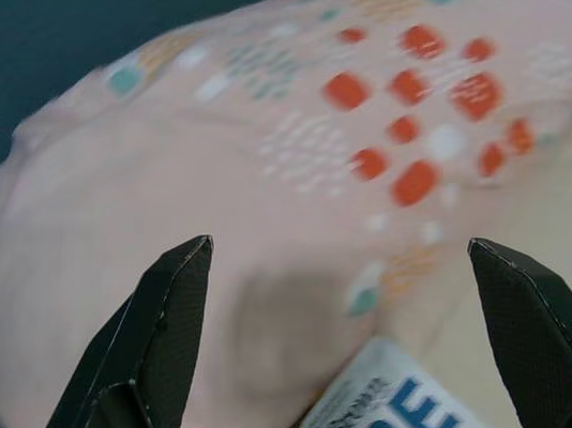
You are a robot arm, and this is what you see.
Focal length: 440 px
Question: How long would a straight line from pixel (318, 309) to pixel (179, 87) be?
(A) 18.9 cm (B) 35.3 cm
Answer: A

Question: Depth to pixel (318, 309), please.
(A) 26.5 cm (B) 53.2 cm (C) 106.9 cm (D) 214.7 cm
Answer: A

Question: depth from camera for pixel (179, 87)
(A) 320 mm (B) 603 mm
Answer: A

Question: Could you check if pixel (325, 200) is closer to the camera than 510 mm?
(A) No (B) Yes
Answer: B

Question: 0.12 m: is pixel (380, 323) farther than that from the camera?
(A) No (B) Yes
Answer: B

